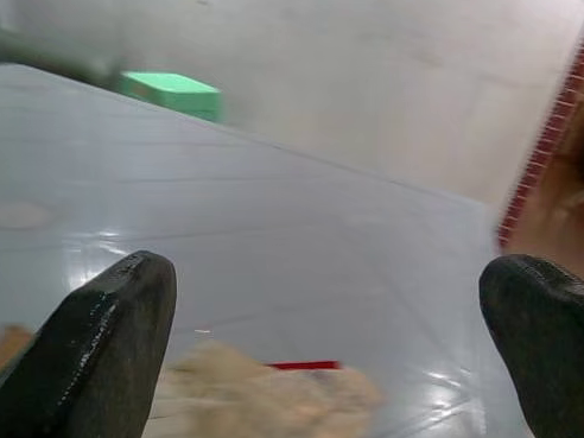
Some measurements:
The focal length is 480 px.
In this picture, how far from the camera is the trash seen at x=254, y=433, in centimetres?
The trash seen at x=254, y=433 sits about 16.8 cm away.
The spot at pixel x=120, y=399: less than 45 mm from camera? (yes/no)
No.
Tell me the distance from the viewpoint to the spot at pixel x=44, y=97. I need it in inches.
Estimated at 33.3 in.
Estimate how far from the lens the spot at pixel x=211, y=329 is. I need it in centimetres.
Estimated at 28.8 cm.
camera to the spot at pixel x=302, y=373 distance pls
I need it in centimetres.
The camera is 20.4 cm from the spot at pixel x=302, y=373.
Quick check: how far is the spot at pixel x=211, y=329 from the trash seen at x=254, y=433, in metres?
The distance is about 0.125 m.
